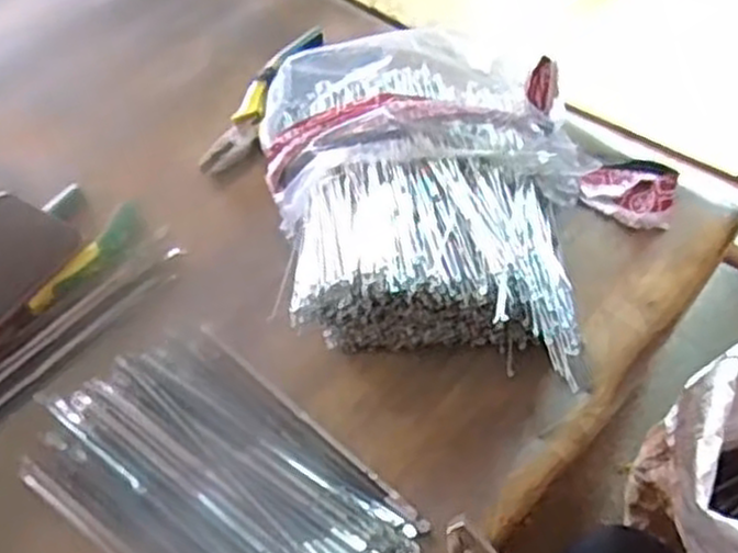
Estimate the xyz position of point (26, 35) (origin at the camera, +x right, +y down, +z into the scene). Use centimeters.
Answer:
(-26.5, -18.9, 70.2)

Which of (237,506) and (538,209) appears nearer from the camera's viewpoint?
(237,506)

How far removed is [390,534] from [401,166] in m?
0.214

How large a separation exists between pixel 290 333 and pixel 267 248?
2.62 inches

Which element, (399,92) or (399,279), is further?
(399,92)

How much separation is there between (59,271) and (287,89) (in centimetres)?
18.5

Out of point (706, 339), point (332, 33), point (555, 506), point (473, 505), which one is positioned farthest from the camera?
point (706, 339)

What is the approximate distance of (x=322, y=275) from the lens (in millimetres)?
480

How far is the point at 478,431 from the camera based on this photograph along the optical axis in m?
0.493

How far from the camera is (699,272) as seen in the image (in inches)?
21.03

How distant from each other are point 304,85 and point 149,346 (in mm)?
196

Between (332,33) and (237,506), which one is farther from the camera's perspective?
(332,33)

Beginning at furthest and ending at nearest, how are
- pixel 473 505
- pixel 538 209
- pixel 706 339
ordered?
1. pixel 706 339
2. pixel 538 209
3. pixel 473 505

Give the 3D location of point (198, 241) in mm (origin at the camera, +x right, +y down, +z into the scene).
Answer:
(-111, -23, 577)

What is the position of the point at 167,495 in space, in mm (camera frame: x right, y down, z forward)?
(-104, 114, 460)

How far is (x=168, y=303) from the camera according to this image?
1.798 feet

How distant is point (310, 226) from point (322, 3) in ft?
1.020

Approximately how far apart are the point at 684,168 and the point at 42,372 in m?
0.583

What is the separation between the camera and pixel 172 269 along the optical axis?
0.566 metres

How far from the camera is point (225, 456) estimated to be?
0.460 meters

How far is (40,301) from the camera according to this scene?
0.551 meters

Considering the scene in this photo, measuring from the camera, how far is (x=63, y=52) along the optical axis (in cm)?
68.3

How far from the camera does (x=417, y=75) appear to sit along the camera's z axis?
55.6 centimetres
